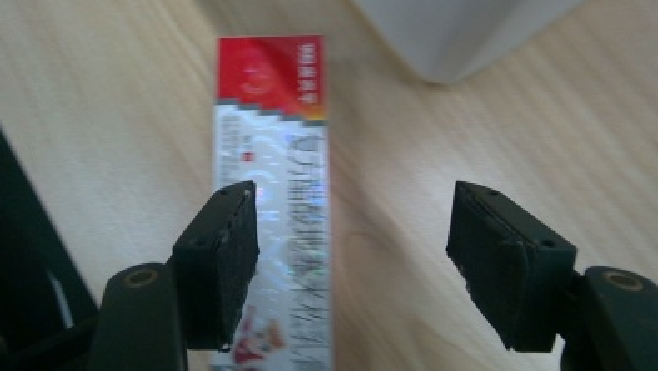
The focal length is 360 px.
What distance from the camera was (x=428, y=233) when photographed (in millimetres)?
146

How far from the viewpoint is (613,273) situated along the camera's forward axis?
0.07 meters

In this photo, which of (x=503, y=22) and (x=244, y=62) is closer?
(x=503, y=22)

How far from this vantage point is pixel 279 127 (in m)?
0.14

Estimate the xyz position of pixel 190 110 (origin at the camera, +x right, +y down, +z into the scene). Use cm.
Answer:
(-5.9, -3.2, 15.4)

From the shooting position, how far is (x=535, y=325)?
71 millimetres

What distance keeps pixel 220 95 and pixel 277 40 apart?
3.3 cm

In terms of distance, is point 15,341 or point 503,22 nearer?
point 503,22

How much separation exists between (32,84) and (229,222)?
0.15 m

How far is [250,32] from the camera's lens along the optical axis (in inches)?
6.22

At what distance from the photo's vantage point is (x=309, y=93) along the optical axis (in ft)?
0.48

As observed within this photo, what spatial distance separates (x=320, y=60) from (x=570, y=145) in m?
0.11

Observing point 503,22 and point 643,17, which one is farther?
point 643,17

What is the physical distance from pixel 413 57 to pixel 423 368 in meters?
0.12

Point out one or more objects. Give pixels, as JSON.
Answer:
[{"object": "red-and-silver box", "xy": [272, 212]}]

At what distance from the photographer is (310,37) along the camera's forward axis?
0.491ft

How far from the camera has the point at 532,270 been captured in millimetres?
68

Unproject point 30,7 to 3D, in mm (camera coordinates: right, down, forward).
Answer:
(-137, -82, 162)
